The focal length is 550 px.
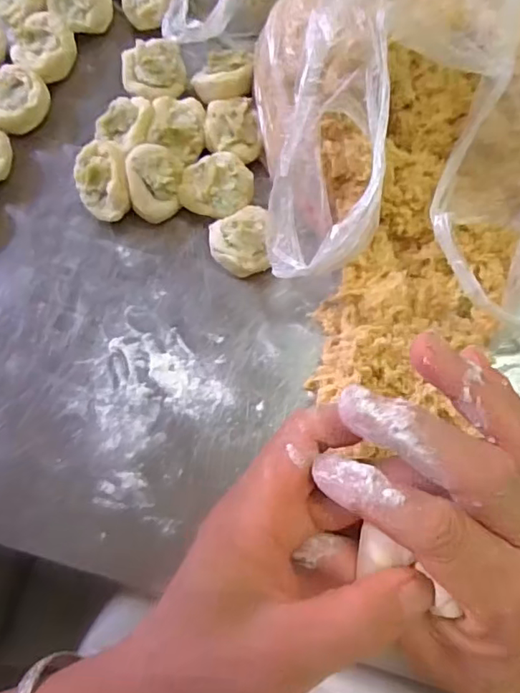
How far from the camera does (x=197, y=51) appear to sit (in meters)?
0.474

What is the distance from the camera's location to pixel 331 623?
19.0 centimetres

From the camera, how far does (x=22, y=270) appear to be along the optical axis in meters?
0.420

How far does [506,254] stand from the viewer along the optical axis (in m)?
0.381

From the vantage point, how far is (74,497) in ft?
1.208

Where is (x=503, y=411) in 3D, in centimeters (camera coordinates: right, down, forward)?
(9.1, 2.4, 20.0)

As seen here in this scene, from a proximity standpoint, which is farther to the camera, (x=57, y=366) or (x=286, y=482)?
(x=57, y=366)

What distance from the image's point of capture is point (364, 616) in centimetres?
19.3

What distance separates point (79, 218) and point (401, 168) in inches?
9.47

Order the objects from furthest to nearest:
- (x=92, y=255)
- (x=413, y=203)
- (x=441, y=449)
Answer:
(x=92, y=255), (x=413, y=203), (x=441, y=449)

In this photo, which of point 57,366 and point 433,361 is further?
point 57,366

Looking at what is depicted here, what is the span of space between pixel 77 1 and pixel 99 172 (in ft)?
0.504

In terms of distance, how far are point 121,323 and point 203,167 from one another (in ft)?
0.420

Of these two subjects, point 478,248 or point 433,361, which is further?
point 478,248

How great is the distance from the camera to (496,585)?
0.179m

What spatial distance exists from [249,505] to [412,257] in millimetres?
251

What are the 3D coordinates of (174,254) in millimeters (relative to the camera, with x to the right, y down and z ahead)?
(-64, -69, 426)

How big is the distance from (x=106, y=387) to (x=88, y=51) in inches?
11.05

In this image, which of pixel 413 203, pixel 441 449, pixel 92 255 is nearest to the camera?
pixel 441 449

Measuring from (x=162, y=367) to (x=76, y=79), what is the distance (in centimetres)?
25.3

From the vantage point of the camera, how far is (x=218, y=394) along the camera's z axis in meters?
0.387

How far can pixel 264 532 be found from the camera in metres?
0.201

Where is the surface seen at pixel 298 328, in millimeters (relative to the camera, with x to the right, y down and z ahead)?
(28, -12, 402)
